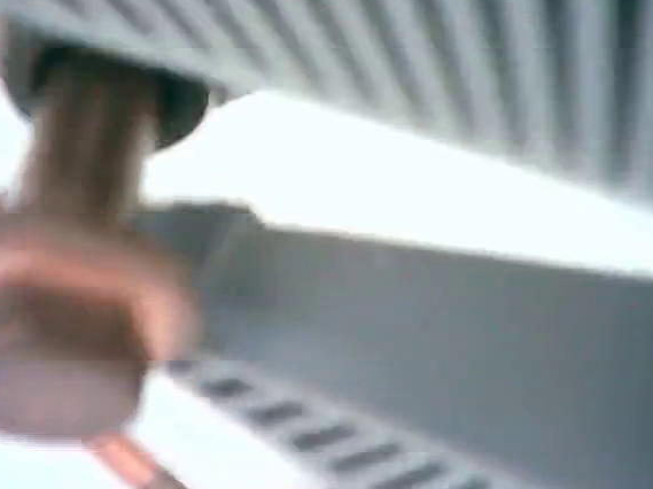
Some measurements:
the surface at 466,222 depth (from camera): 303 millimeters
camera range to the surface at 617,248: 293 millimeters
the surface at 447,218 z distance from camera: 304 millimeters
